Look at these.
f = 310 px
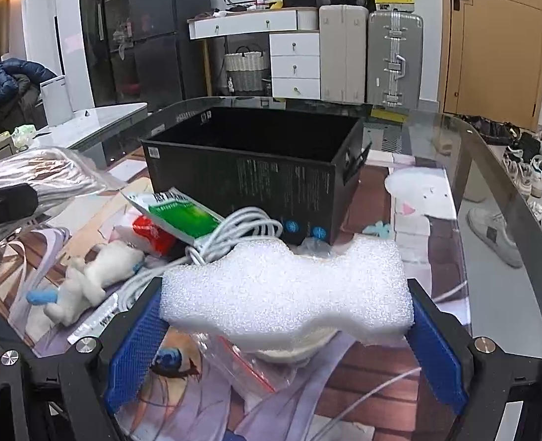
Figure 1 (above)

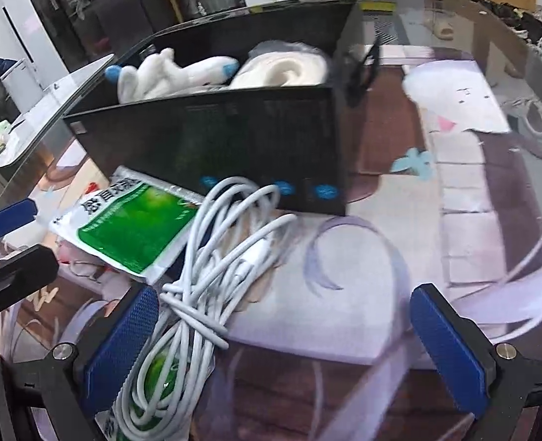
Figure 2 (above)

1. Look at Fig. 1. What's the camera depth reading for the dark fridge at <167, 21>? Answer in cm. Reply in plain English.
The distance from the camera to the dark fridge at <167, 21> is 188.4 centimeters.
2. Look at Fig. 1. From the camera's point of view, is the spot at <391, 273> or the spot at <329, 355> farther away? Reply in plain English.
Comparing the spot at <329, 355> with the spot at <391, 273>, the object at greater depth is the spot at <329, 355>.
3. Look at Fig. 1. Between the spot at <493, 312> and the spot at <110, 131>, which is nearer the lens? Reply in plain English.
In the comparison between the spot at <110, 131> and the spot at <493, 312>, the closer to the camera is the spot at <493, 312>.
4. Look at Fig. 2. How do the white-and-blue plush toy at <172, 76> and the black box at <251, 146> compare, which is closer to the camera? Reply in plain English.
The white-and-blue plush toy at <172, 76> and the black box at <251, 146> differ in depth, and the closer of them is the black box.
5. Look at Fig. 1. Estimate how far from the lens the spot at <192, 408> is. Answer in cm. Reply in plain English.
The camera sees the spot at <192, 408> at a depth of 13.6 centimeters.
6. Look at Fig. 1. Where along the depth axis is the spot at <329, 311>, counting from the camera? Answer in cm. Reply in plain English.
The spot at <329, 311> appears at a camera distance of 9.8 centimeters.
